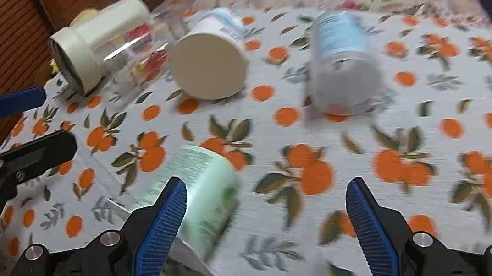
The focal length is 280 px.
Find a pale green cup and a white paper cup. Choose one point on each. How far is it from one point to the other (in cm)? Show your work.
Pale green cup: at (204, 206), depth ≈ 14.6 cm
White paper cup: at (211, 62), depth ≈ 23.8 cm
Difference in the image plane ≈ 9.6 cm
Depth difference = 23.8 - 14.6 = 9.2 cm
Distance = sqrt(difference in the image plane^2 + depth difference^2) = sqrt(9.6^2 + 9.2^2) = 13.3 cm
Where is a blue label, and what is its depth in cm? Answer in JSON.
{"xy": [341, 33], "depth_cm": 21.2}
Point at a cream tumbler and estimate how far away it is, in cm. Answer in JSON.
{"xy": [98, 43], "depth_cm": 29.0}
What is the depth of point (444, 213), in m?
0.153
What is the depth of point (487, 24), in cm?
72.1
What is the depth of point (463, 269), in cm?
6.3
